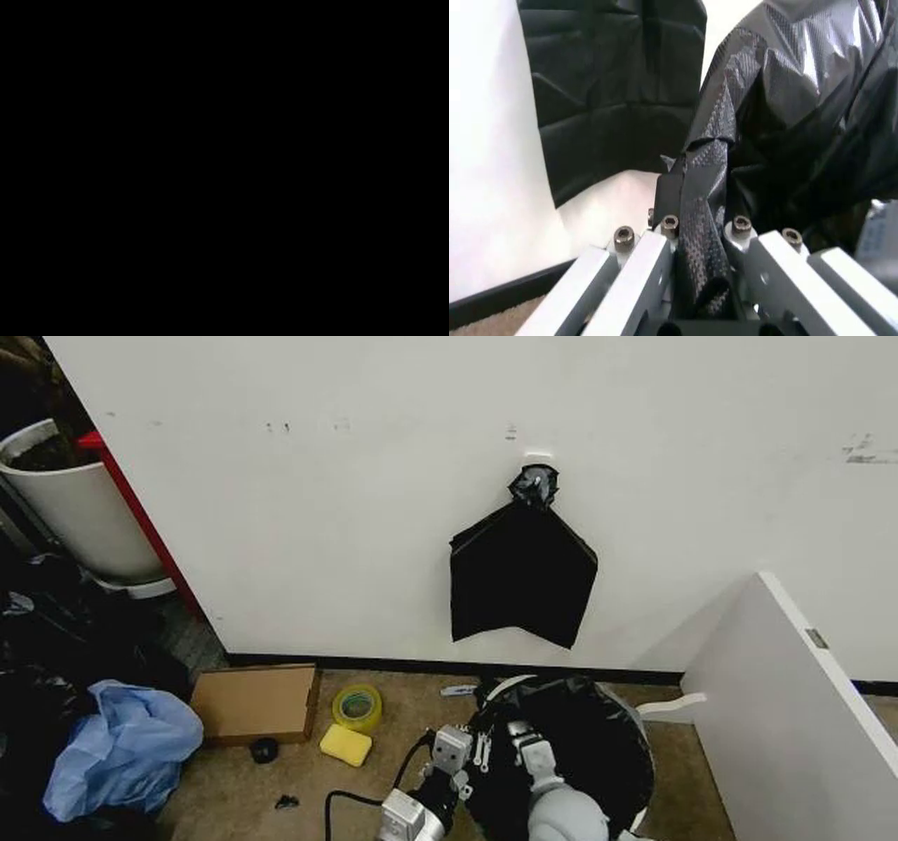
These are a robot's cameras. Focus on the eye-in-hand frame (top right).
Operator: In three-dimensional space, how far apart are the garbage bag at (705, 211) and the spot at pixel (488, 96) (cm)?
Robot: roughly 39.8 centimetres
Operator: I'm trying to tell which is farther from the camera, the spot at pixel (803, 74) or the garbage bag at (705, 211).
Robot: The spot at pixel (803, 74) is further away.
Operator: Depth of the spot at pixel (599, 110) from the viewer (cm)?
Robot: Somewhere near 40.5 centimetres.
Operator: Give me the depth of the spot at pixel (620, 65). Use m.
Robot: It's about 0.393 metres away.
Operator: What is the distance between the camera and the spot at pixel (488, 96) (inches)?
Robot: 13.5 inches from the camera.
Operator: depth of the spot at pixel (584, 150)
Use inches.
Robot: 16.2 inches.
